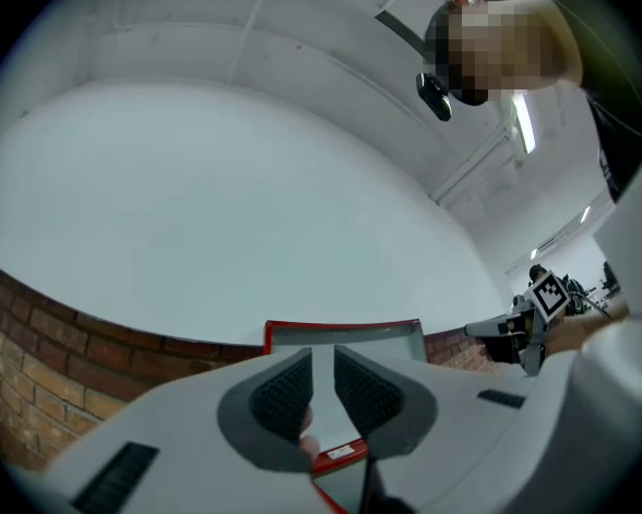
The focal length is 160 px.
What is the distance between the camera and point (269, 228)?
0.332 m

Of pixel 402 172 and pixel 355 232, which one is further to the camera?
pixel 402 172

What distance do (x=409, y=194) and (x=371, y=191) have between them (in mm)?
595

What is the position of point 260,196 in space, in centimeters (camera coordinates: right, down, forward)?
(-14.3, -14.3, 36.8)

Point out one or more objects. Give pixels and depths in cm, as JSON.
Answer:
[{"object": "raised lid", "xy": [345, 333], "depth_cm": 28.2}]

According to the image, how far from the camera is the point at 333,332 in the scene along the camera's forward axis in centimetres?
27.2

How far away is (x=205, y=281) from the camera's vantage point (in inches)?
8.72

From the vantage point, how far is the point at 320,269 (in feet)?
1.115

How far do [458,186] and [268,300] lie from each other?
7.240 feet

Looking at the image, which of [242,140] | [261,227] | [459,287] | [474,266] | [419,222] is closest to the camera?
[261,227]

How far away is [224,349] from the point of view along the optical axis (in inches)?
11.24

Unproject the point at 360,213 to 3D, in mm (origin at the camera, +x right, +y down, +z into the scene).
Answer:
(137, -152, 553)

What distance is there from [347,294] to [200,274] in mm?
276

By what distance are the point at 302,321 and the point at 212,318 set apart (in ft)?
0.461

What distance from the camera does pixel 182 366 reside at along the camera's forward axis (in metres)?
0.230

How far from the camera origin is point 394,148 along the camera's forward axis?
146.4cm

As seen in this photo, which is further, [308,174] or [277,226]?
[308,174]

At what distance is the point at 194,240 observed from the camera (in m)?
0.243
